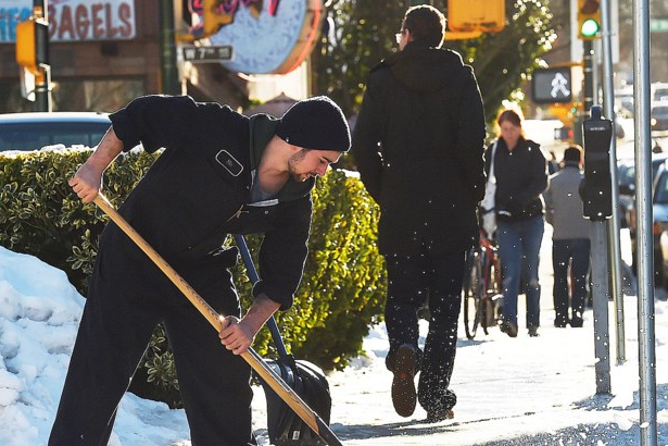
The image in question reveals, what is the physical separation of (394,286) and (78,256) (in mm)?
1588

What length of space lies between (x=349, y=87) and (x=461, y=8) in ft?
52.2

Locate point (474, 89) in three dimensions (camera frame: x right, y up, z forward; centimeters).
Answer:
(71, 67, 935)

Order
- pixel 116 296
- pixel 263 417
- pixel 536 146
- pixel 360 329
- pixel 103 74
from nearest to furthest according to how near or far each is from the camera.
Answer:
pixel 116 296 < pixel 263 417 < pixel 360 329 < pixel 536 146 < pixel 103 74

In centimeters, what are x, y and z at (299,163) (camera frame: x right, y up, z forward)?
(-12, 20, 615)

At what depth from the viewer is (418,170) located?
9214 mm

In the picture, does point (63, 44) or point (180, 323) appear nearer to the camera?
point (180, 323)

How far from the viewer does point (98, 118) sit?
45.7 feet

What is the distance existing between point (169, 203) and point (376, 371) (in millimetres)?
5701

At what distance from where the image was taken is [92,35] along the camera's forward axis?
2572 centimetres

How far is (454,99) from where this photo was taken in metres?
9.27

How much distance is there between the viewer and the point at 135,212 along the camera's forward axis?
638cm

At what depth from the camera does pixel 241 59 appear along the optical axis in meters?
25.4

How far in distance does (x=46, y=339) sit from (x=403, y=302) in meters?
1.96

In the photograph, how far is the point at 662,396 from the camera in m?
9.75

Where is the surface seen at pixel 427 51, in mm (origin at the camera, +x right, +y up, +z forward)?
(469, 859, 9288)

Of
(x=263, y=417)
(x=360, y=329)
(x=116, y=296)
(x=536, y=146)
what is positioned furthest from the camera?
(x=536, y=146)

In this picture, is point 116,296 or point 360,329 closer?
point 116,296

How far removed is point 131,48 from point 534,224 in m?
12.0

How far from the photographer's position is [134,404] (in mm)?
8462

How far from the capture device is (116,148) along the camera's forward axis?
627cm

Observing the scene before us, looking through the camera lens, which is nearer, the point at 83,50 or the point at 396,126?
the point at 396,126

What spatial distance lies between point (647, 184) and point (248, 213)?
1.70 metres
